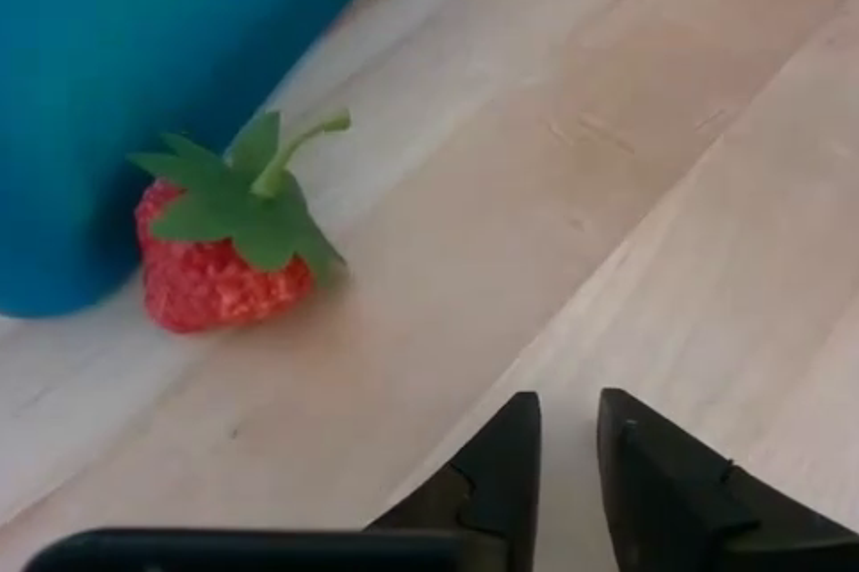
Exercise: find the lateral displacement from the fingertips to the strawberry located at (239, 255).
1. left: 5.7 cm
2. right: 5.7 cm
1
